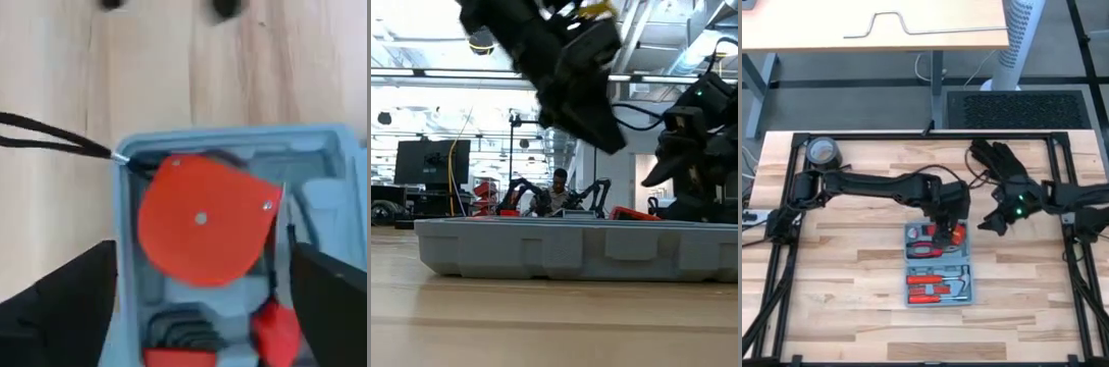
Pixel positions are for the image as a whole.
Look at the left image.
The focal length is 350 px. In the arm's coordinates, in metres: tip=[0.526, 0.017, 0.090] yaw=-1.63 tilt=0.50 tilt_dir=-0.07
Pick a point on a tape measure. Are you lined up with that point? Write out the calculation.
Tape measure: at (204, 220)
Where the gripper would land: (196, 257)
Offset right in the picture ≈ 0.004 m
Offset up in the picture ≈ 0.016 m
Picture right, in the arm's axes = (cos(yaw), sin(yaw)) = (cos(-1.63), sin(-1.63)) = (-0.059, -0.998)
Picture up, in the arm's axes = (-sin(yaw), cos(yaw)) = (0.998, -0.059)
Move = offset right * picture right + offset up * picture up = 0.004 * (-0.059, -0.998) + 0.016 * (0.998, -0.059) = (0.016, -0.005) m
New position = tip + move = (0.526, 0.017) + (0.016, -0.005) = (0.542, 0.012) m
Distance to move = sqrt(0.016^2 + (-0.005)^2) = 0.017 m
Lined up (within 0.02 m)? 0.017 < 0.02, so yes
